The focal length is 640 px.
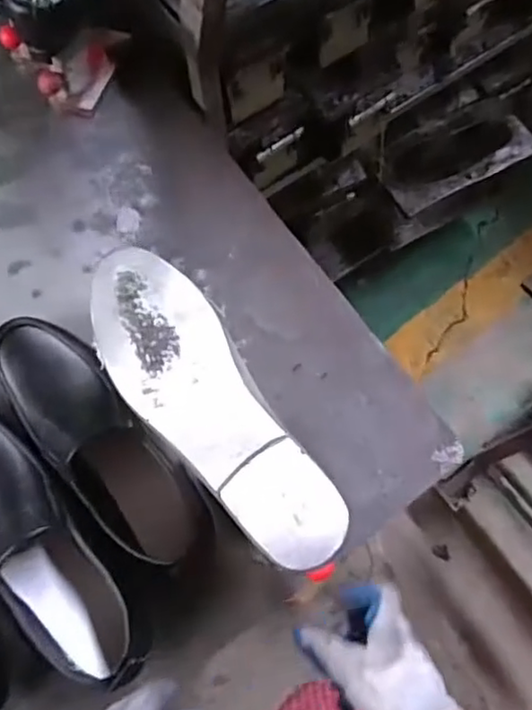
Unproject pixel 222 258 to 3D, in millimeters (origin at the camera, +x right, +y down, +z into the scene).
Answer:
(-50, -111, 730)

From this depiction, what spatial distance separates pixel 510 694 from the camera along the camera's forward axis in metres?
1.246

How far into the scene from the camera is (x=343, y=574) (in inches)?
52.72

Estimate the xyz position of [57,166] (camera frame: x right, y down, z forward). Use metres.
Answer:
(-0.253, -0.230, 0.766)

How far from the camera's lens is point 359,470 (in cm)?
69.2

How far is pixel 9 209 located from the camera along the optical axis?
0.749 metres

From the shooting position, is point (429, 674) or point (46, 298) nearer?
point (429, 674)

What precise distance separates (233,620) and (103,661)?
11.9 centimetres

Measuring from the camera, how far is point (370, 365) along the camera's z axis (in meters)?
0.685

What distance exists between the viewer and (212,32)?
2.259 feet

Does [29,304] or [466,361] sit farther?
[466,361]

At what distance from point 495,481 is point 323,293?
74.1 centimetres

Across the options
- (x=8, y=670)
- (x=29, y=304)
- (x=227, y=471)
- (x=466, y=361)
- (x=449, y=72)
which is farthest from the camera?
(x=466, y=361)

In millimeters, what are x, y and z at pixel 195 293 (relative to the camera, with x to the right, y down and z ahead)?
(-57, -51, 513)

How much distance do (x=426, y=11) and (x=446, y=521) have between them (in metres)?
0.966

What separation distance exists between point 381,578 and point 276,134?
0.914 m

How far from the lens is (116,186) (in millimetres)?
758

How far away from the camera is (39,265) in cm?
72.1

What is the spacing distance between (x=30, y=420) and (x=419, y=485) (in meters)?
0.392

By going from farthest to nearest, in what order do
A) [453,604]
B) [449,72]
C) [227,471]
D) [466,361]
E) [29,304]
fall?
1. [466,361]
2. [453,604]
3. [449,72]
4. [29,304]
5. [227,471]

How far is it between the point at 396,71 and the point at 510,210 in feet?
2.255

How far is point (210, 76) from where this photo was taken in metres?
0.781
